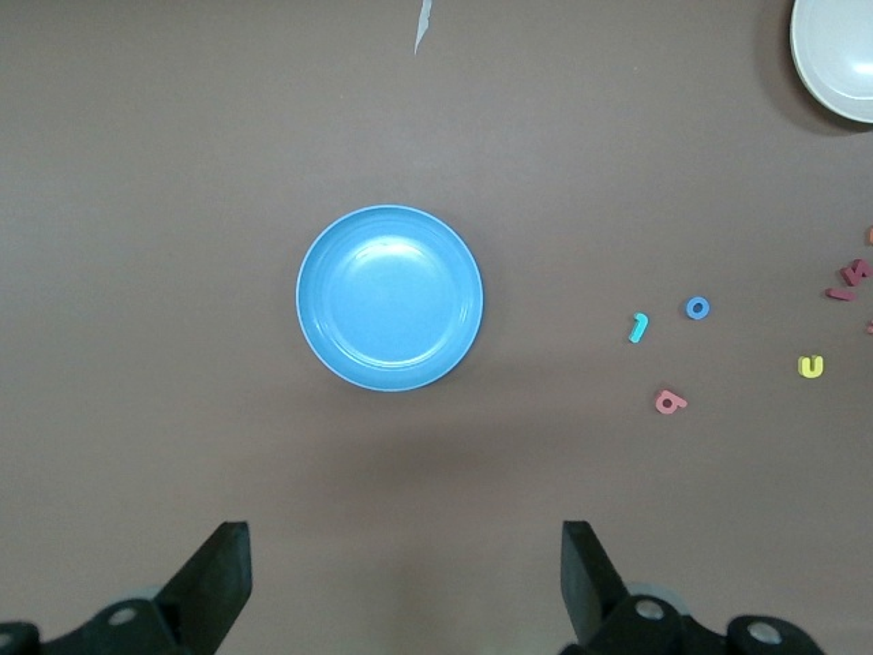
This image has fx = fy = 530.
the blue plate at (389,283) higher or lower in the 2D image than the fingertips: higher
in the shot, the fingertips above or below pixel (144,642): above
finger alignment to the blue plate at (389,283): 4.6 centimetres to the left / 8.0 centimetres up
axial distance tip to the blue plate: 42.1 centimetres
